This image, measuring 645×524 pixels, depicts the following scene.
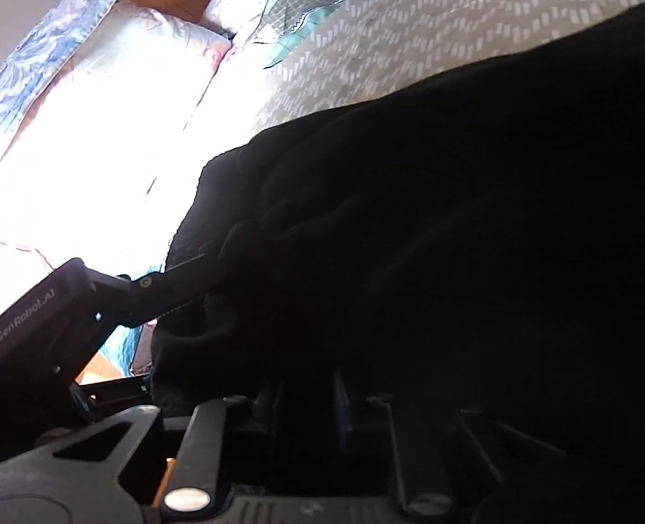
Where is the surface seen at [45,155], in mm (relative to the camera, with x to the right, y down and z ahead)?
(-487, -196, 599)

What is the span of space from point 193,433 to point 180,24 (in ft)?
2.927

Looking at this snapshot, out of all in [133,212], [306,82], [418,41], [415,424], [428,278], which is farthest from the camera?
[133,212]

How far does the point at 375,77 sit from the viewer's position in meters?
0.253

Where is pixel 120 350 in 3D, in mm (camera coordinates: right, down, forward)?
(-178, 77, 329)

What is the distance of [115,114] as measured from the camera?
64.7cm

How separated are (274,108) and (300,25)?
18.8cm

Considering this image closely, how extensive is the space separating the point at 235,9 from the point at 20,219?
0.648 meters

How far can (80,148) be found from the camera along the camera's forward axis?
0.617m

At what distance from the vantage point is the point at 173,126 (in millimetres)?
693

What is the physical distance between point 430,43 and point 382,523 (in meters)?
0.256

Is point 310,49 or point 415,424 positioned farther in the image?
point 310,49

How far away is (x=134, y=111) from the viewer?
0.663m

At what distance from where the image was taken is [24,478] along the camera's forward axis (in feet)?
0.161

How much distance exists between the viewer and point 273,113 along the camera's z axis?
0.359 meters

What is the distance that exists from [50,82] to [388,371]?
784mm

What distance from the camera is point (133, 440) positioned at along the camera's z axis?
7.0 cm

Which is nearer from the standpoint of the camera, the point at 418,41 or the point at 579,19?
the point at 579,19

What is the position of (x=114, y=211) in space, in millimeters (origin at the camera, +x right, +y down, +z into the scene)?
(-347, -89, 630)

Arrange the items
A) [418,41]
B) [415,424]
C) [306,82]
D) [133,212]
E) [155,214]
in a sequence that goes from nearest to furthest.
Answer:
1. [415,424]
2. [418,41]
3. [306,82]
4. [155,214]
5. [133,212]

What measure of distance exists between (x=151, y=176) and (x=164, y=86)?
19.0 centimetres

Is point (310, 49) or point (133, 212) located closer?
point (310, 49)

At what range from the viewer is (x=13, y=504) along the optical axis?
4.2cm
